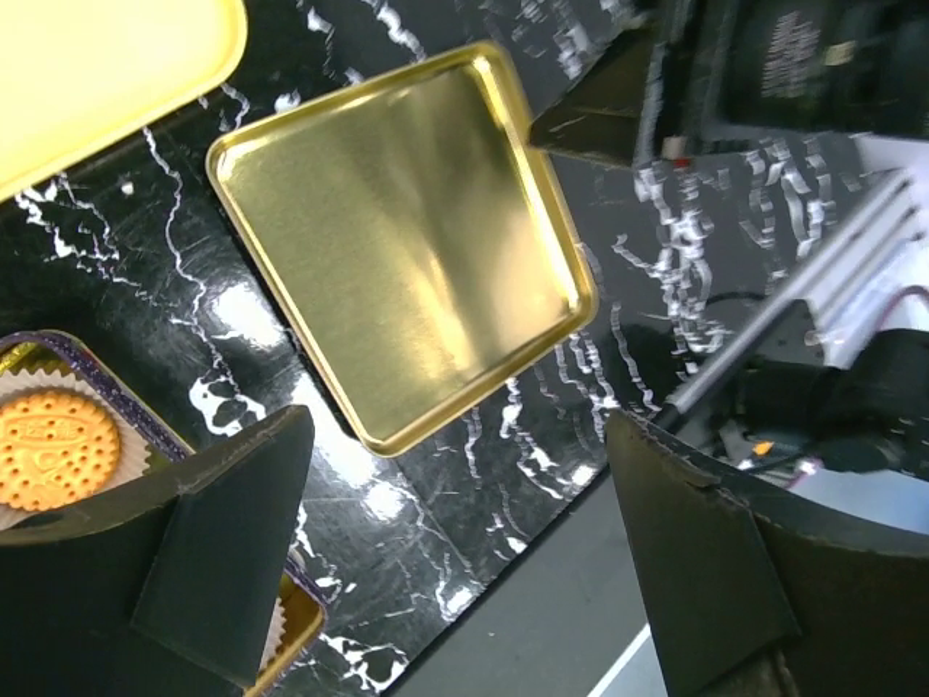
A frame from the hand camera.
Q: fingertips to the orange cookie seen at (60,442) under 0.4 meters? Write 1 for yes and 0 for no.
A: 1
